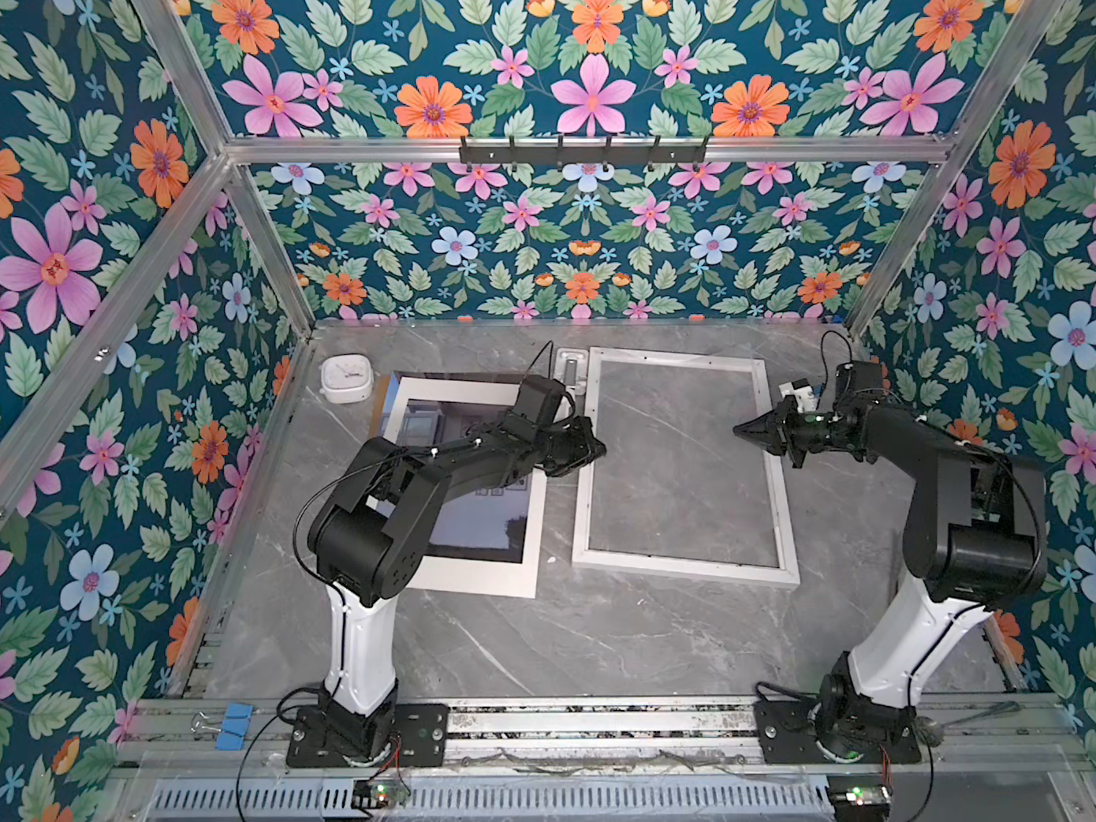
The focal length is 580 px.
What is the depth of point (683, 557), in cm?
91.4
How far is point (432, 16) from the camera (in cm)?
79.8
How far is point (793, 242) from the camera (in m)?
1.111
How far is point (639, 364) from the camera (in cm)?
113.6
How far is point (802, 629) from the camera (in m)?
0.841
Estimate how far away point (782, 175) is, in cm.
100.3
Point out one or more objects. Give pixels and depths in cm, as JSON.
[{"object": "white photo mat", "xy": [509, 580], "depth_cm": 90.1}, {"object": "black hook rail", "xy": [512, 155], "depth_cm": 93.8}, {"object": "white round device", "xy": [346, 377], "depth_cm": 108.9}, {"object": "white cable duct", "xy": [210, 801], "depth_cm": 71.1}, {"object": "blue binder clip", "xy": [232, 738], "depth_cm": 74.7}]
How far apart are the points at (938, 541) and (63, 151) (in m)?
1.005
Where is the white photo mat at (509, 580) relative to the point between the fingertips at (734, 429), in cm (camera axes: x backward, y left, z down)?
4.7, 36.5, 23.1
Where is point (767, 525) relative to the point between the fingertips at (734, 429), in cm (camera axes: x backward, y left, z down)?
1.5, -4.9, 15.4
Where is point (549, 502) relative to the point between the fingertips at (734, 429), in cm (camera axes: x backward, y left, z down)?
-1.4, 30.3, 12.4
